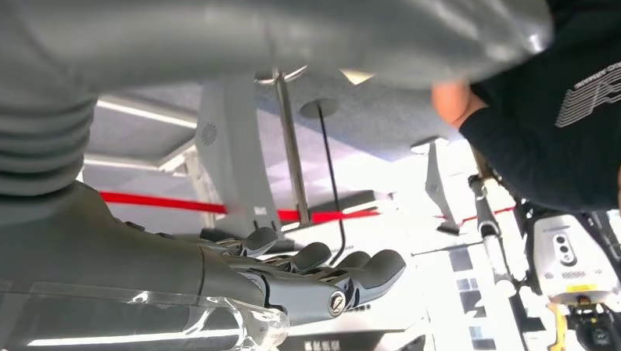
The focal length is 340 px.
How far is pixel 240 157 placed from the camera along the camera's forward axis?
1.363 metres

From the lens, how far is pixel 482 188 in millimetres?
1855

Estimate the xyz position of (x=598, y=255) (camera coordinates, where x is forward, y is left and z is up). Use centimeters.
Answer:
(145.1, -123.2, -34.2)

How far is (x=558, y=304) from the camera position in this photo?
1.533m

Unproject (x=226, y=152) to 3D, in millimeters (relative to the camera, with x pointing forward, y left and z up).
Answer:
(1341, 337, 90)

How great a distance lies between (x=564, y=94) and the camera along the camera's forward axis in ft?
2.276

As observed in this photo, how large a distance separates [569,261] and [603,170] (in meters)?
1.096

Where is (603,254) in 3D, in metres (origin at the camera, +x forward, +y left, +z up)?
(1.447, -1.249, -0.338)

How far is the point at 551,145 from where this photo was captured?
2.298 feet

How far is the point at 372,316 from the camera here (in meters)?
5.507

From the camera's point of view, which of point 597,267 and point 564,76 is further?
point 597,267

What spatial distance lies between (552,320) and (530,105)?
1.292m

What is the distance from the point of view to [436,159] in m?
3.640

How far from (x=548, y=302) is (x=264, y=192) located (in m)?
1.408

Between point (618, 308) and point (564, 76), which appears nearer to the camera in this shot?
point (564, 76)

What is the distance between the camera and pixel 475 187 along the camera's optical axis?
6.174 ft

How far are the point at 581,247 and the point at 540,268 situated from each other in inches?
7.24

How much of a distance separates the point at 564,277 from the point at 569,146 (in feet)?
3.717

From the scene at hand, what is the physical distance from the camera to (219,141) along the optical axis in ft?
4.514

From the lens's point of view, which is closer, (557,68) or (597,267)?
(557,68)

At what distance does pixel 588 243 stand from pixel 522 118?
1128 mm
